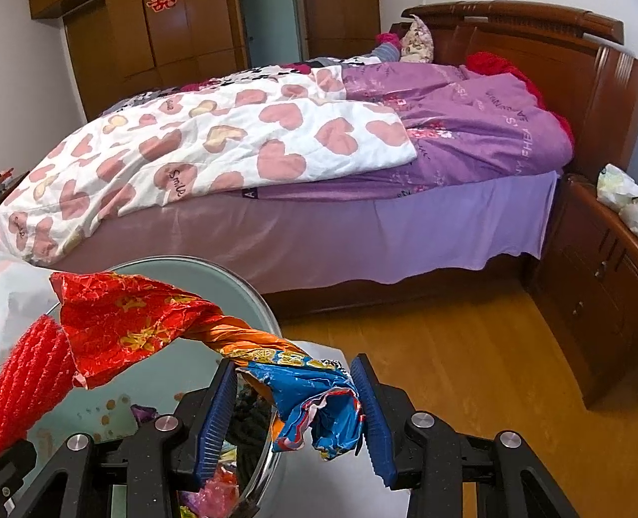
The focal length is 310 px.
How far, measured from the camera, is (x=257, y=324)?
0.575ft

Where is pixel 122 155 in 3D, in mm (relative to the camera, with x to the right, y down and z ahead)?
(-493, -279, 646)

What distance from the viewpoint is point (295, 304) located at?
0.925m

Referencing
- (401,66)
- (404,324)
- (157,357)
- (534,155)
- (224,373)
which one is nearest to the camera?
(224,373)

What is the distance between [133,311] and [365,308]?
0.905 m

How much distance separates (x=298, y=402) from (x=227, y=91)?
116.0cm

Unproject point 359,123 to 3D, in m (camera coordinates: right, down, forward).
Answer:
(0.103, -0.328, 0.697)

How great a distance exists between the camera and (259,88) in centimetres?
99.2

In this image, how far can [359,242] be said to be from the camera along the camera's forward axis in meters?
0.758

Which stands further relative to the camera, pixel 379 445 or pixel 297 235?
pixel 297 235

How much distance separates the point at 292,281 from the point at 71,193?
25.70 inches

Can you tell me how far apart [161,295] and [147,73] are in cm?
348.4

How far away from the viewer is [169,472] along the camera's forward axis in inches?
2.09

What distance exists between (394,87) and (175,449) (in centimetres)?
122.8

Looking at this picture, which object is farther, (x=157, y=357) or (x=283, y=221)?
(x=283, y=221)

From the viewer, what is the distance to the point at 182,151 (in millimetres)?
661

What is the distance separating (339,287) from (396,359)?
0.269 m

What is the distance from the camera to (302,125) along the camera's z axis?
703mm

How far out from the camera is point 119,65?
2.285 meters

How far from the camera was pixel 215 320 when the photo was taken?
12.1cm

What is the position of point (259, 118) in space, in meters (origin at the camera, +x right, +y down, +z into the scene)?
(-0.144, -0.362, 0.727)

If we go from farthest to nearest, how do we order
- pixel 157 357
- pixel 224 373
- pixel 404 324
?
pixel 404 324
pixel 157 357
pixel 224 373

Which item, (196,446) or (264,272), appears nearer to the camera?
(196,446)
